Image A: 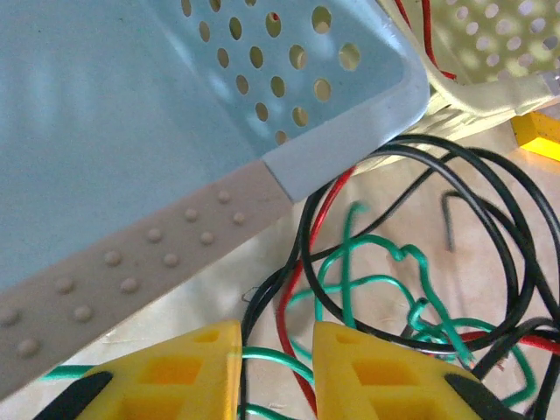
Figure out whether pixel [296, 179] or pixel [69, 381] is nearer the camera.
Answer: Pixel [296, 179] sits closer.
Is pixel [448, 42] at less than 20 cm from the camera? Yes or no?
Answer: No.
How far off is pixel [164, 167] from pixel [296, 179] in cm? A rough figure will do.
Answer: Around 10 cm, point to point.
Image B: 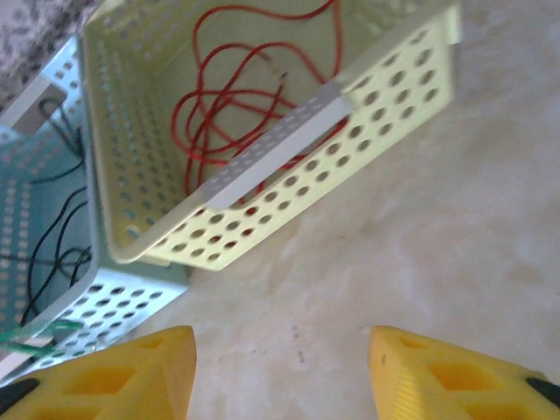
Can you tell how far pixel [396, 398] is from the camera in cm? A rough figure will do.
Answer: 7 cm, roughly.
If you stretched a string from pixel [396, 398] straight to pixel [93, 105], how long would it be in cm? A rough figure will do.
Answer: About 28 cm, straight-line.
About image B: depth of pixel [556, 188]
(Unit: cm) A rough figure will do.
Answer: 16 cm from the camera.
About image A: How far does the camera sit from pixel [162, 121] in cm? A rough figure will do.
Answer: Roughly 15 cm.
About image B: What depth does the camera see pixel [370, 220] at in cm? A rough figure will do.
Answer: That's 20 cm.
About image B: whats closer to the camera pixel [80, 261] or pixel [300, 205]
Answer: The nearer one is pixel [300, 205].
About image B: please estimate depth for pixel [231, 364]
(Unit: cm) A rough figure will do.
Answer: It's 22 cm away.
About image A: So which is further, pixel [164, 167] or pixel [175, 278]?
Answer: Pixel [164, 167].
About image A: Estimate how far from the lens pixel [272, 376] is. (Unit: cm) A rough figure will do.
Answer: The depth is 13 cm.
